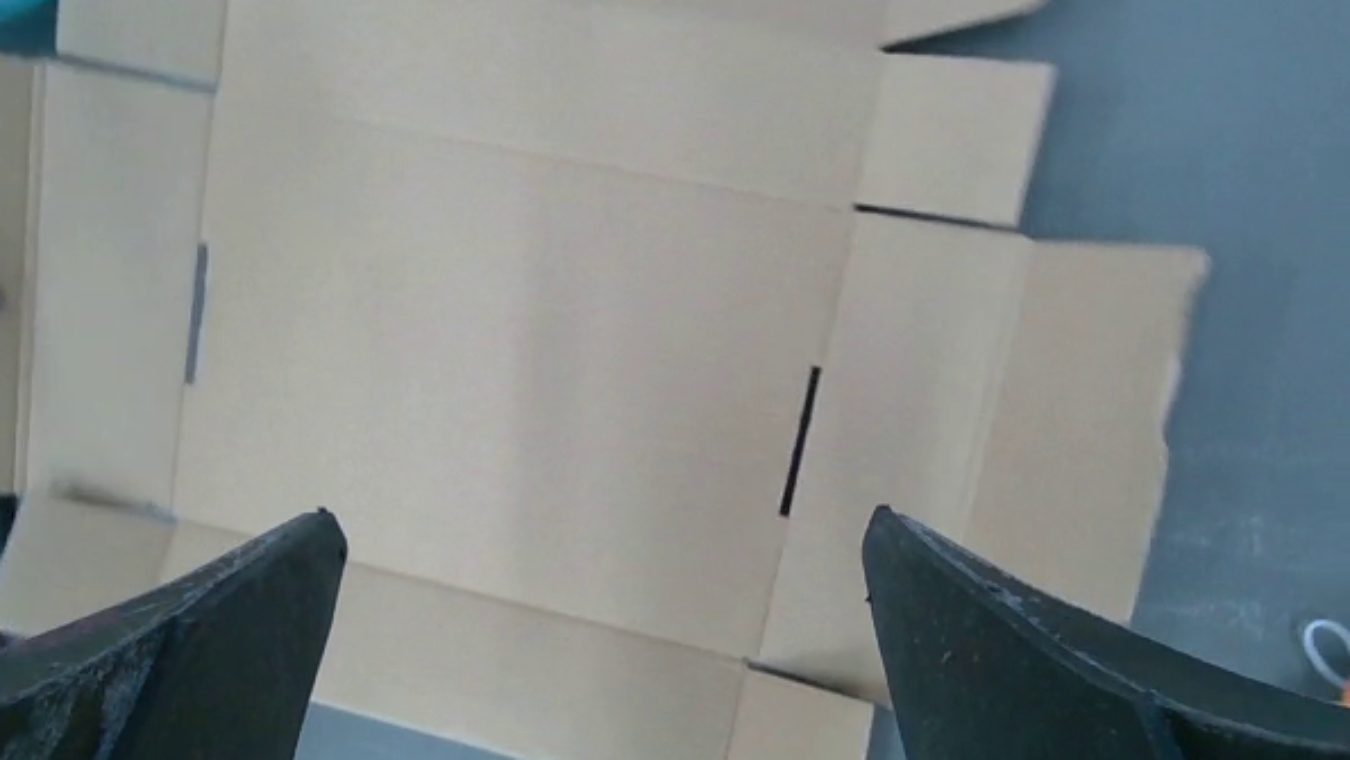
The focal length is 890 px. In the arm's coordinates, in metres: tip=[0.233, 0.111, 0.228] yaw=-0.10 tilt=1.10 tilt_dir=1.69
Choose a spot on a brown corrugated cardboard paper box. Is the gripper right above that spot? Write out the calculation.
Brown corrugated cardboard paper box: at (520, 139)
Spot straight below the gripper: (830, 554)
Error right in the image ≈ -0.100 m
Error up in the image ≈ 0.160 m
Image right, in the arm's axes = (cos(yaw), sin(yaw)) = (cos(-0.10), sin(-0.10)) = (0.995, -0.100)
Image up, in the arm's axes = (-sin(yaw), cos(yaw)) = (0.100, 0.995)
Move = error right * image right + error up * image up = -0.100 * (0.995, -0.100) + 0.160 * (0.100, 0.995) = (-0.084, 0.169) m
Goal = tip + move = (0.233, 0.111) + (-0.084, 0.169) = (0.149, 0.280) m
Distance to move = sqrt((-0.084)^2 + 0.169^2) = 0.189 m
Lined up (within 0.02 m)? 0.189 >= 0.02, so no
